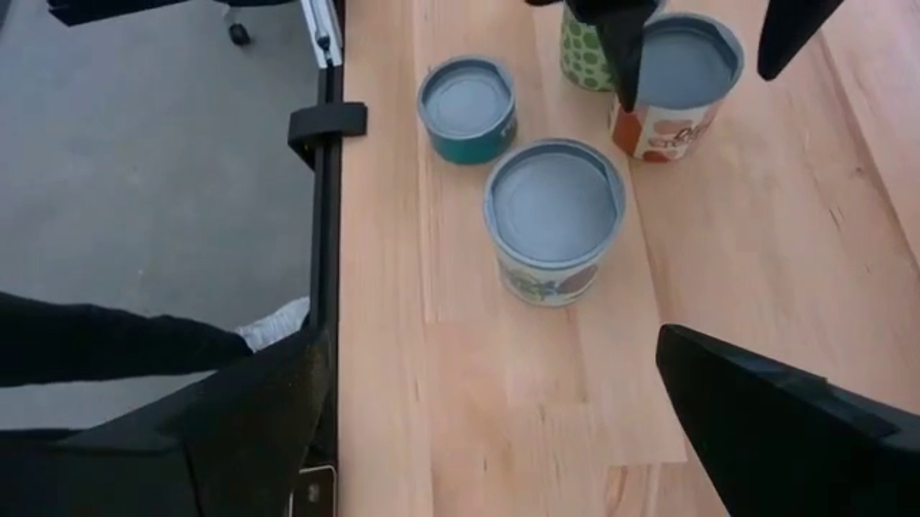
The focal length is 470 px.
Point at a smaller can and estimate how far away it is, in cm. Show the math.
Pixel: (465, 102)
Endpoints: (466, 56), (466, 164)
Size in pixels = 164 - 56 = 108 px
Actual size ≈ 7.1 cm
Depth = focal length · actual size / size in pixels = 470 · 7.1 / 108 = 30.9 cm
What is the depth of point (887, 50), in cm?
29.5
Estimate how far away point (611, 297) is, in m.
0.278
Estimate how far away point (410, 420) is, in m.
0.274
